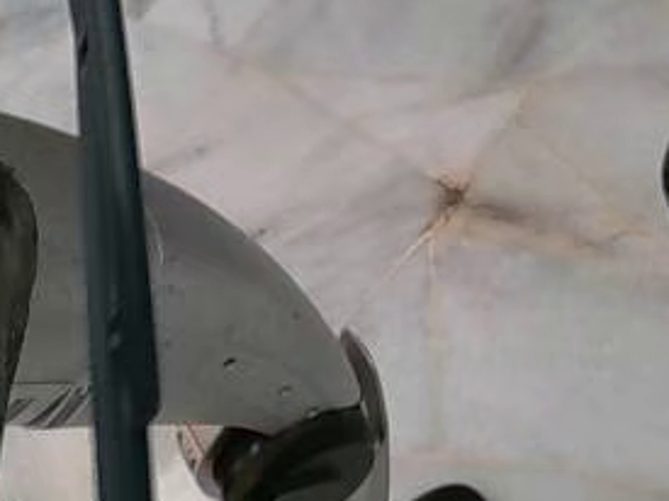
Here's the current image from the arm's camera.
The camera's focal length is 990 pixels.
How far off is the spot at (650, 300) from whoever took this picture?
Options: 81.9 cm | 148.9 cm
81.9 cm
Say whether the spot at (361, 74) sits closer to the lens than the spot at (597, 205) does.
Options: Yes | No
No
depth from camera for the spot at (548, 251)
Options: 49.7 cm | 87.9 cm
87.9 cm
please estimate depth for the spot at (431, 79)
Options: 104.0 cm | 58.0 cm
104.0 cm
